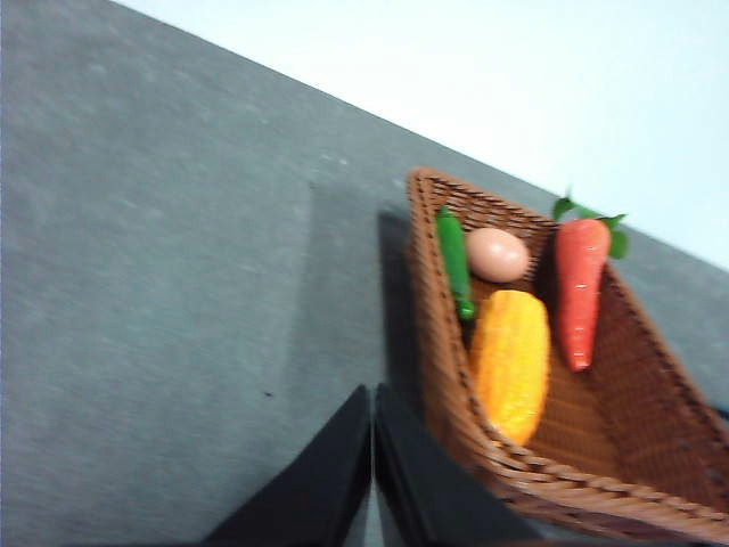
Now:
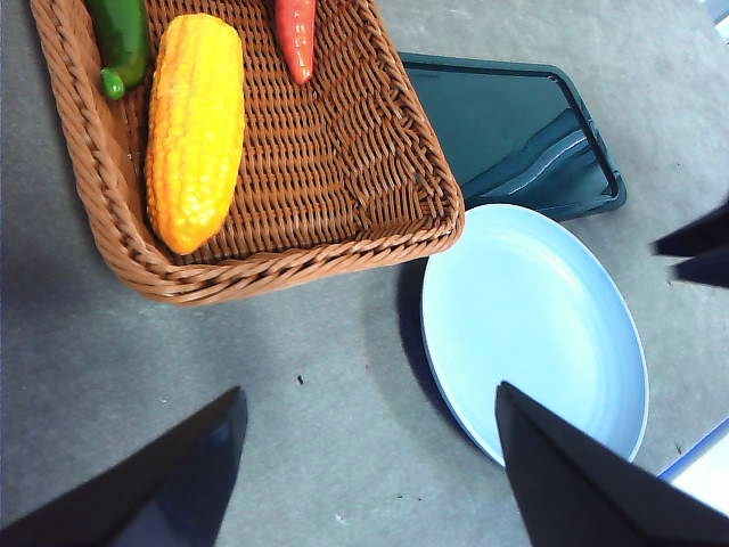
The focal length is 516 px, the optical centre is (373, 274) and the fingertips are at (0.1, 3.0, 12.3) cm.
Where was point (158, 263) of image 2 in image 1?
[497, 433]
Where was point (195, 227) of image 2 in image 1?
[512, 427]
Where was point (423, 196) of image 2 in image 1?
[721, 488]
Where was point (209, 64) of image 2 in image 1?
[530, 319]
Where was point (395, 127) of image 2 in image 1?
[681, 418]
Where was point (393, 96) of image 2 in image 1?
[676, 392]
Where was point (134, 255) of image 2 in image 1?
[476, 419]
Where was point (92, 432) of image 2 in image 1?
out of view
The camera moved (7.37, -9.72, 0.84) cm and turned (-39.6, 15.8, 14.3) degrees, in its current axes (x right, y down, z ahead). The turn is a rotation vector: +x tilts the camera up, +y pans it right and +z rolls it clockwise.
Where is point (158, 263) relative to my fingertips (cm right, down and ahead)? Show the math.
Match in image 1: (497, 433)
Lens distortion: small
Without the rotation = (497, 433) rotated by (39.6, -15.8, -14.3) degrees = (339, 44)
Disparity in y = 44 - 263 = -219 px
Pixels from centre = 44 - 274 = -230 px
Depth = (focal length · move down - pixels from centre · move ahead) / disparity = (516 · (-9.72) - (-230) · 0.84) / (-219) = (-5015.52 - (-193.2)) / (-219) = -4822.32 / (-219) = 22.0 cm
Right of the camera = (x - centre x) · depth / focal length = (158 - 373) · 22.0 / 516 = -9.2 cm
Down from the camera = (y - centre y) · depth / focal length = (263 - 274) · 22.0 / 516 = -0.5 cm
From the fingertips = (right, down, depth) - fingertips = (-9.2, -0.5, 22.0) - (0.1, 3.0, 12.3) = (-9.3, -3.5, 9.7) cm
Is that point where the fingertips would close? no
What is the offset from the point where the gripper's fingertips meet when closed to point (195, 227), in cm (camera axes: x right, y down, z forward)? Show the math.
Match in image 1: (512, 427)
Lens distortion: small
Without the rotation = (512, 427) rotated by (39.6, -15.8, -14.3) degrees = (353, 34)
Disparity in y = 34 - 227 = -193 px
Pixels from centre = 34 - 274 = -240 px
Depth = (focal length · move down - pixels from centre · move ahead) / disparity = (516 · (-9.72) - (-240) · 0.84) / (-193) = (-5015.52 - (-201.6)) / (-193) = -4813.92 / (-193) = 24.9 cm
Right of the camera = (x - centre x) · depth / focal length = (195 - 373) · 24.9 / 516 = -8.6 cm
Down from the camera = (y - centre y) · depth / focal length = (227 - 274) · 24.9 / 516 = -2.3 cm
From the fingertips = (right, down, depth) - fingertips = (-8.6, -2.3, 24.9) - (0.1, 3.0, 12.3) = (-8.7, -5.3, 12.6) cm
Is that point where the fingertips would close? no
